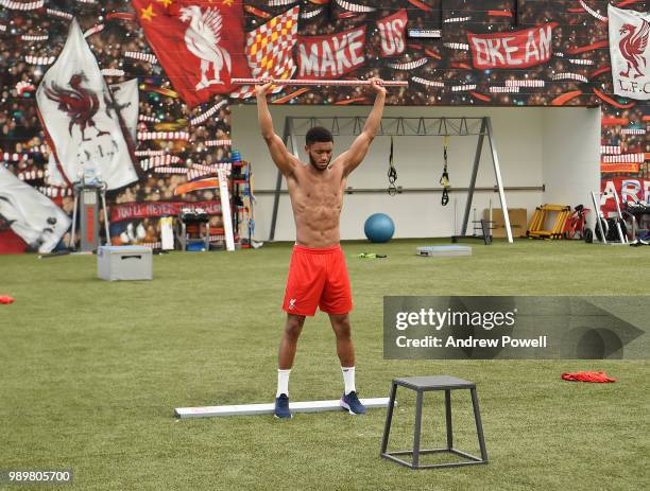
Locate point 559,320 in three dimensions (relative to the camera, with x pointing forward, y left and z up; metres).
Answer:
(5.71, -1.24, -0.40)

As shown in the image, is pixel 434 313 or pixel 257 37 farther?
pixel 257 37

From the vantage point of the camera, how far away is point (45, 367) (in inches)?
313

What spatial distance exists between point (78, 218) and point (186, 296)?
964cm

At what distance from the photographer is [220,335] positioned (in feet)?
31.4

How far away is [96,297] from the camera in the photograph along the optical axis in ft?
42.0

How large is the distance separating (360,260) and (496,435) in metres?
12.9

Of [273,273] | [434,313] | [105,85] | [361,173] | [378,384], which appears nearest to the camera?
[434,313]

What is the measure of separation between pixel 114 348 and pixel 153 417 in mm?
2798

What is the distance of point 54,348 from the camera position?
8898 millimetres

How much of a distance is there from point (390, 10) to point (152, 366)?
16.5 metres

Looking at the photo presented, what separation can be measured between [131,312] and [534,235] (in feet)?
54.2

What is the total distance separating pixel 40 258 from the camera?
20016 mm

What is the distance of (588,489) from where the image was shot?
15.1 ft

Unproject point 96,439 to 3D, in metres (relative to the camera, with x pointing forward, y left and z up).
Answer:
(5.63, 1.20, -1.02)

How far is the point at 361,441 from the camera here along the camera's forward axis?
5543mm

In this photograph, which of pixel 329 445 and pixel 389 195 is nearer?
pixel 329 445

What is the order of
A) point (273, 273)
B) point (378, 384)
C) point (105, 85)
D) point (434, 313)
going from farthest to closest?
point (105, 85) → point (273, 273) → point (378, 384) → point (434, 313)

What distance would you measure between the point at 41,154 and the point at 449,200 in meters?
10.3

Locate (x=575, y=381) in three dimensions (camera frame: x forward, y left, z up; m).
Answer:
(7.23, -1.68, -0.91)

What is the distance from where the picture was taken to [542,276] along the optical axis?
14992 mm

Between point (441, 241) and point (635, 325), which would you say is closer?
point (635, 325)

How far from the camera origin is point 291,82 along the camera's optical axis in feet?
21.0
